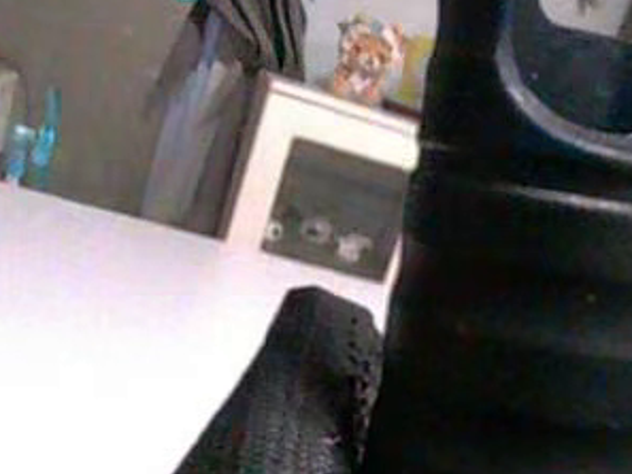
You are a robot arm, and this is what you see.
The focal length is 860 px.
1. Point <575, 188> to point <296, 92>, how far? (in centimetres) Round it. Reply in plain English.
Straight-line distance, point <575, 188> to point <296, 92>: 140 cm.
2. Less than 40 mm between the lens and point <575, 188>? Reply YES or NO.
NO
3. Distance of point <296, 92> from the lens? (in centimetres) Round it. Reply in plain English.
The camera sees point <296, 92> at a depth of 144 cm.
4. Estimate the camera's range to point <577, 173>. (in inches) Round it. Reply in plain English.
The distance between the lens and point <577, 173> is 2 in.
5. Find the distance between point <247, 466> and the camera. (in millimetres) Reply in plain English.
From the viewpoint of this photo, point <247, 466> is 64 mm away.
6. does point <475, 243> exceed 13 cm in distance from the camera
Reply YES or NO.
NO
